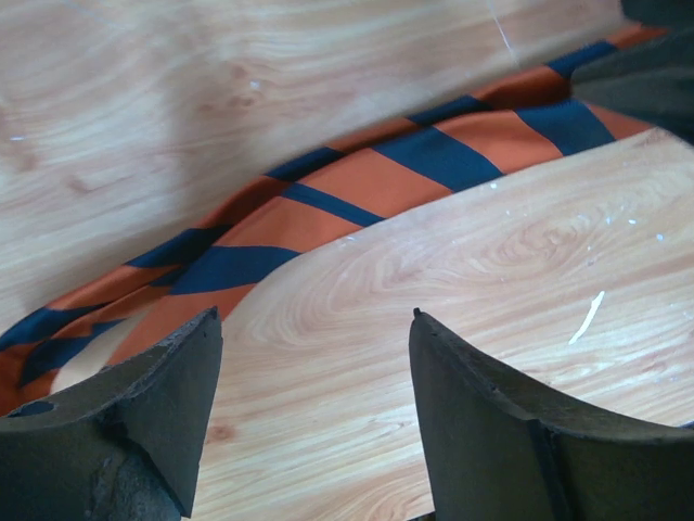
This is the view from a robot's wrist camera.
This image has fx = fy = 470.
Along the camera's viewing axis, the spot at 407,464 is 0.280 m out.
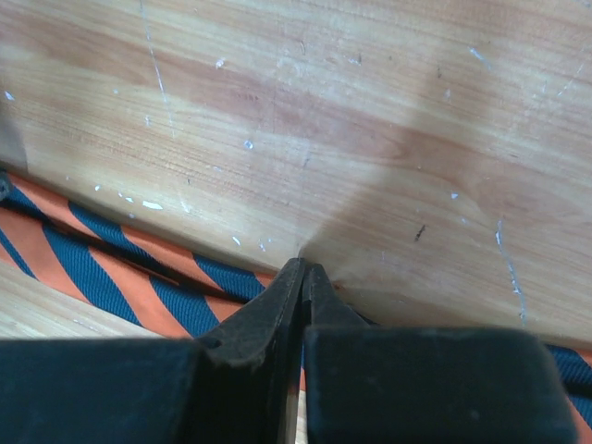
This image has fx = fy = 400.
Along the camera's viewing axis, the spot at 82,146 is 0.162 m out.
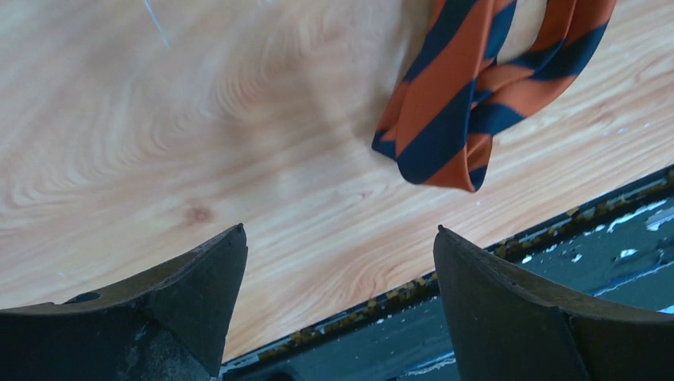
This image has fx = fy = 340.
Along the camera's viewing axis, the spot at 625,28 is 0.192 m out.
